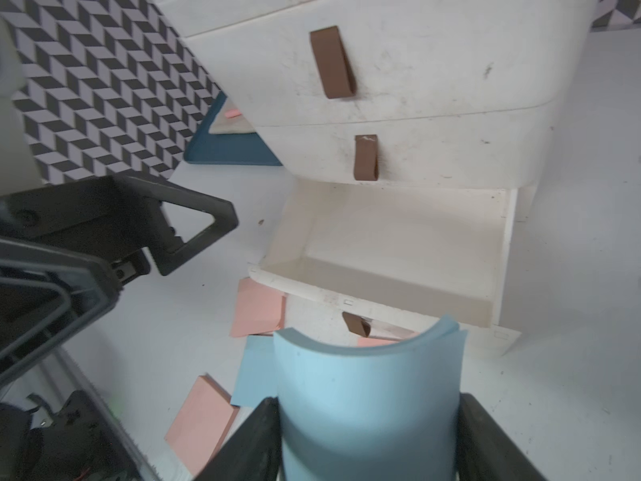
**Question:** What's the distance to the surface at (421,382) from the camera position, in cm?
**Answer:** 6.3 centimetres

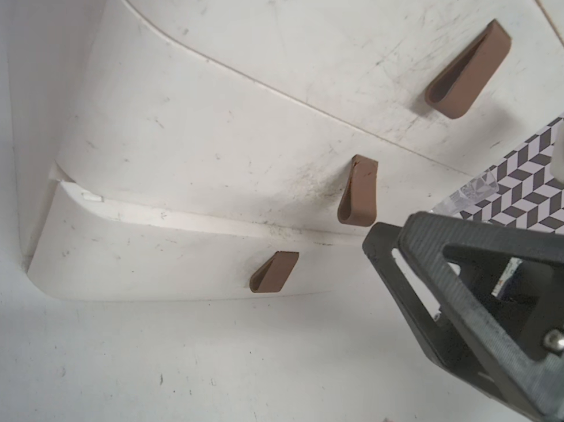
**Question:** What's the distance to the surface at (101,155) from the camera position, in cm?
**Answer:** 14.7 centimetres

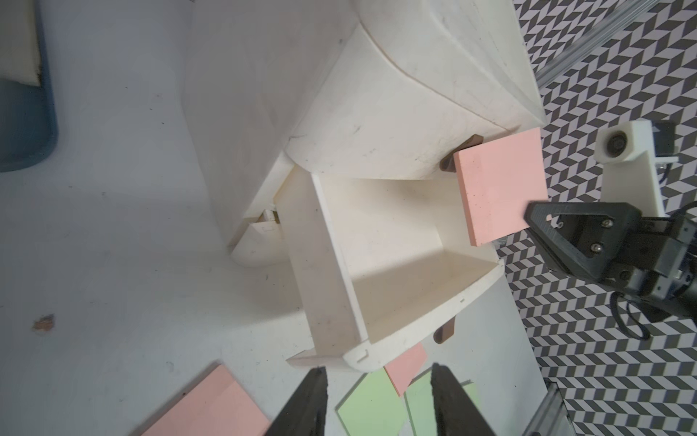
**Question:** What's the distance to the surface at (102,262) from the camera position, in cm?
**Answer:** 19.0 centimetres

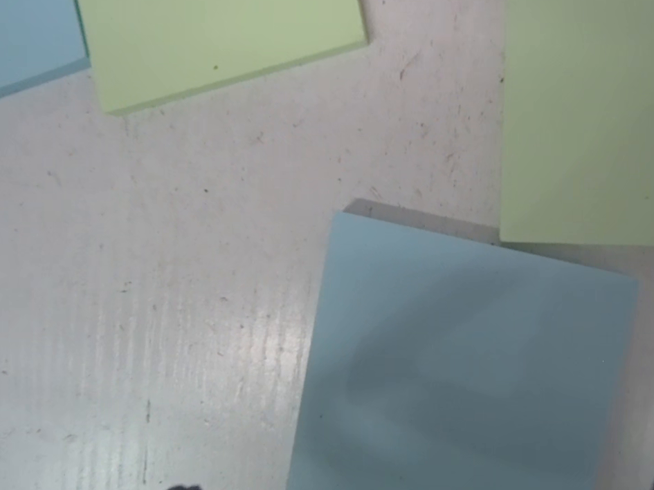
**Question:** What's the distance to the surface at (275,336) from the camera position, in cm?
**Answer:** 13.4 centimetres

